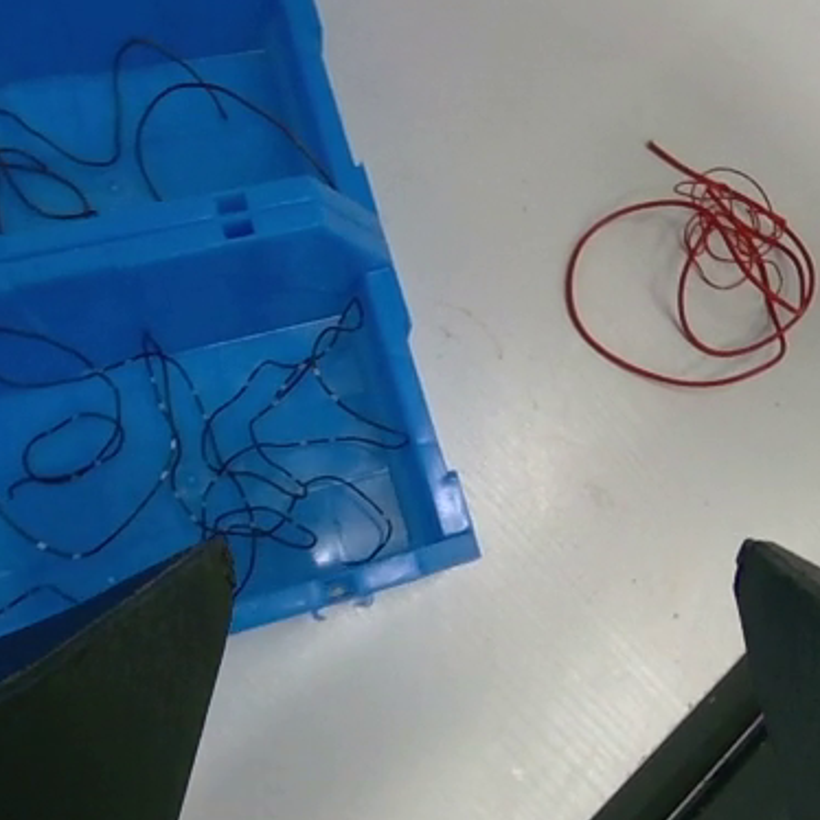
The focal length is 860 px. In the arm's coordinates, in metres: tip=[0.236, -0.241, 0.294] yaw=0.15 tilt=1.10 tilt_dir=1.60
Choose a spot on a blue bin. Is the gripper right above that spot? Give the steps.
Blue bin: at (119, 358)
Where the gripper would land: (356, 607)
Error right in the image ≈ -0.114 m
Error up in the image ≈ 0.112 m
Image right, in the arm's axes = (cos(yaw), sin(yaw)) = (cos(0.15), sin(0.15)) = (0.989, 0.149)
Image up, in the arm's axes = (-sin(yaw), cos(yaw)) = (-0.149, 0.989)
Move = error right × image right + error up × image up = -0.114 × (0.989, 0.149) + 0.112 × (-0.149, 0.989) = (-0.129, 0.094) m
Target = tip + move = (0.236, -0.241) + (-0.129, 0.094) = (0.107, -0.147) m
Distance to move = √((-0.129)² + 0.094²) = 0.160 m
Lined up (within 0.02 m)? 0.160 ≥ 0.02, so no
